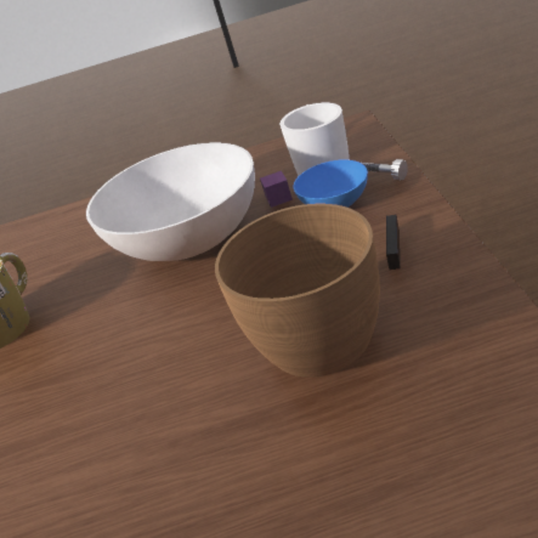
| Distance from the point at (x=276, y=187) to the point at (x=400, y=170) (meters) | 0.149 |
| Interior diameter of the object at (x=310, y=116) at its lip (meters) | 0.069 |
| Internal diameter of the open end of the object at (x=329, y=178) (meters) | 0.084 |
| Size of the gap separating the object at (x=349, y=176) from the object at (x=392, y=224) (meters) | 0.055 |
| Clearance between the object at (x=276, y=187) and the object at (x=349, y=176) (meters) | 0.018 |
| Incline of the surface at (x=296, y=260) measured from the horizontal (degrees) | 80 |
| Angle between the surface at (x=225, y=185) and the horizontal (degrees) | 50 |
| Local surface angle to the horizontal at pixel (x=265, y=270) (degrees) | 82 |
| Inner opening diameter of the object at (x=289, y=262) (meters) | 0.124 |
